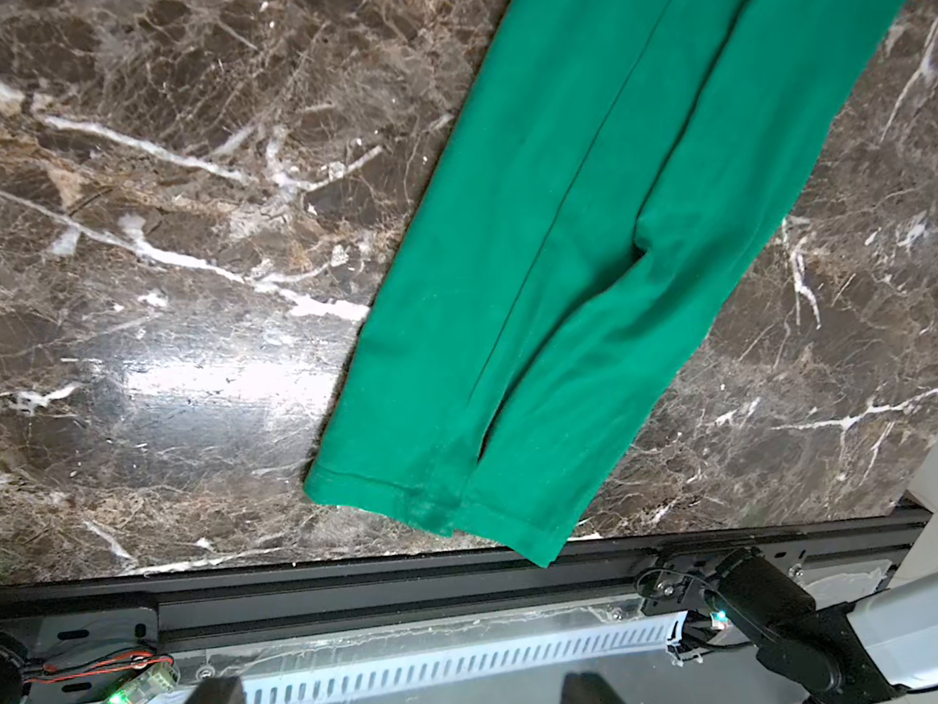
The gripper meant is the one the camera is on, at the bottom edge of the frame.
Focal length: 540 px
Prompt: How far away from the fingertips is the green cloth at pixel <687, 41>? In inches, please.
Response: 13.7 inches.

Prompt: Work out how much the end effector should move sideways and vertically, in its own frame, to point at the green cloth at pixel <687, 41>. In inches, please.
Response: Right by 6.3 inches and up by 4.6 inches.

